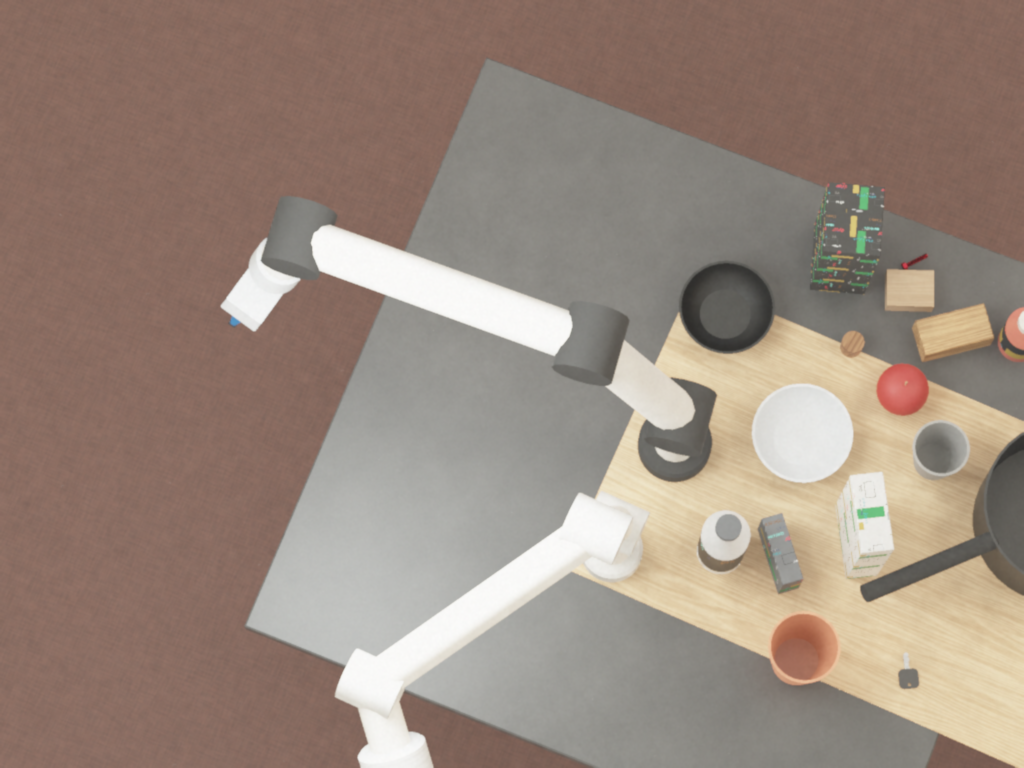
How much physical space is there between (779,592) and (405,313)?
1.843ft

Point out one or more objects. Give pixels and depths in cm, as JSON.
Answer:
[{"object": "block", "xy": [909, 290], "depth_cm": 378.6}, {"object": "box", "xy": [780, 553], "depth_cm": 366.7}]

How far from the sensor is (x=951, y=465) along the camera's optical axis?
374.7 cm

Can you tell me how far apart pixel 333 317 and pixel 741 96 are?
690 mm

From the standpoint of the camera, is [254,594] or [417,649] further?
[254,594]

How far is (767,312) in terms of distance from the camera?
378.1cm

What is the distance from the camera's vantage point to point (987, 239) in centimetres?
462.9

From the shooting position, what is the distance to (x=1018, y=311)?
372.4 cm

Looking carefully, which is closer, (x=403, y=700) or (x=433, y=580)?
(x=433, y=580)

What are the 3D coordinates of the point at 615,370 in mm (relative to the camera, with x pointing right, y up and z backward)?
(111, 14, -3383)

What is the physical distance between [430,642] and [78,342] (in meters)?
1.500

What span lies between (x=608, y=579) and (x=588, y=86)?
3.890 feet

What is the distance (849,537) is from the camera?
3650 mm

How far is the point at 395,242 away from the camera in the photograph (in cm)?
463.0

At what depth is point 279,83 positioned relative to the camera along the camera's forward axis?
4.686m

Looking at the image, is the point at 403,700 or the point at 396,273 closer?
the point at 396,273

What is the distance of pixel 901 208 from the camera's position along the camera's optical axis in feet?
15.222

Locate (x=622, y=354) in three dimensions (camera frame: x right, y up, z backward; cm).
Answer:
(11.9, 3.2, -340.3)
